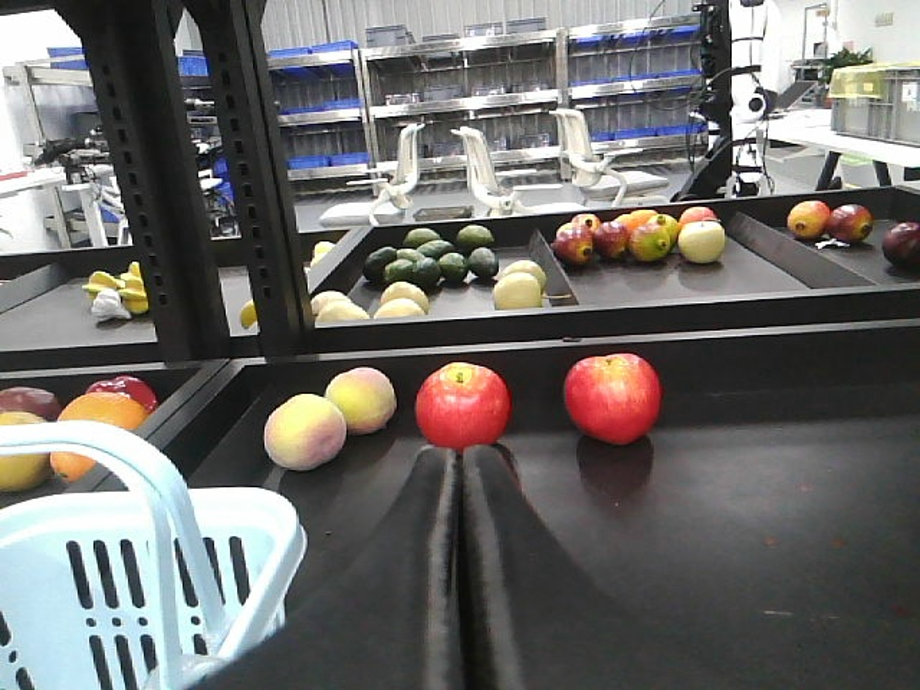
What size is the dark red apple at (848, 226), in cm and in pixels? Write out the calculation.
Actual size ≈ 6.7 cm
Edges: (842, 240), (859, 206)
Apparent size = sqrt((859 - 842)^2 + (240 - 206)^2) = 38 px
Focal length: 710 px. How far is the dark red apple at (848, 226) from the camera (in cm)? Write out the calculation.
Depth = focal length * actual size / apparent size = 710 * 6.7 / 38 = 125.2 cm
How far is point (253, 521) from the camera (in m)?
0.401
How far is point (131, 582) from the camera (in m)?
0.425
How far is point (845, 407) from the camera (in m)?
0.756
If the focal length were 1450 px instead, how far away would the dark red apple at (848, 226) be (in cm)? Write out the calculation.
Depth = focal length * actual size / apparent size = 1450 * 6.7 / 38 = 255.7 cm
